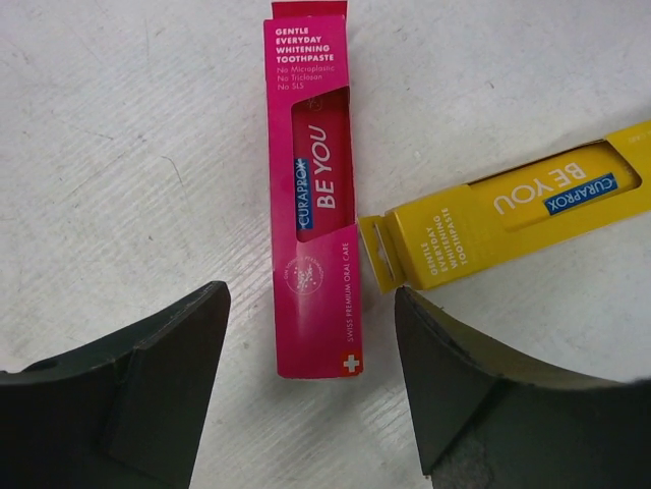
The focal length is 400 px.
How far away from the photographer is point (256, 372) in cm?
20.1

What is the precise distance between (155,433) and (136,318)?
0.428ft

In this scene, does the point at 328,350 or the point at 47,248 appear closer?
the point at 328,350

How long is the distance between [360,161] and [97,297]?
0.154 meters

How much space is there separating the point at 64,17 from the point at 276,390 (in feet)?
0.762

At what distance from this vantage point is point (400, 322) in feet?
0.462

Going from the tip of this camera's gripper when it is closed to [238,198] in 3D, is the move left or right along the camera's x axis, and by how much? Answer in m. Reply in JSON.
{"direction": "left", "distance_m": 0.039}

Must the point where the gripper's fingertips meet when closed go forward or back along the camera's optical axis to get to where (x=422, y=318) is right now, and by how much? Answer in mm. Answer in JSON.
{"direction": "back", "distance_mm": 40}

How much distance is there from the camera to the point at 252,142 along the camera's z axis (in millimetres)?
209

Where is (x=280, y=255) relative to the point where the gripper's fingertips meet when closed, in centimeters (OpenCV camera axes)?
(-1.3, -1.5, 1.9)

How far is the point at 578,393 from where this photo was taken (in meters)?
0.042

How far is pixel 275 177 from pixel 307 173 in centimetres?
1.5

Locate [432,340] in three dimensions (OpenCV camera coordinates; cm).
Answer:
(2.7, 2.2, 9.7)

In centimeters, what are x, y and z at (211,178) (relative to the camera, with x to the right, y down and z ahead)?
(-5.9, -3.7, 20.9)

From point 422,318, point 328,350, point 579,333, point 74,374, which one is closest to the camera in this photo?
point 74,374

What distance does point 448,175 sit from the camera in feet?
0.670

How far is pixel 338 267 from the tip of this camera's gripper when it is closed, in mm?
23

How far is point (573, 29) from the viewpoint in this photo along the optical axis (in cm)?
20.8

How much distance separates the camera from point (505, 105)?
8.11 inches

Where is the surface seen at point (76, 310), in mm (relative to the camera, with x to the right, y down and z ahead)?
(-128, 32, 206)

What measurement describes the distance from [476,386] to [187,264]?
168 mm

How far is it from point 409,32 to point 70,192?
7.85 inches

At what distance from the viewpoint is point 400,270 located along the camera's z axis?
0.179 metres

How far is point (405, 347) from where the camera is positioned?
13.0cm

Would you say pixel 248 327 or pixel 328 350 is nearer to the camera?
pixel 328 350

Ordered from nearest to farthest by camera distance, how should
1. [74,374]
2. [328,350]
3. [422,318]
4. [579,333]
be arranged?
[74,374] → [422,318] → [328,350] → [579,333]
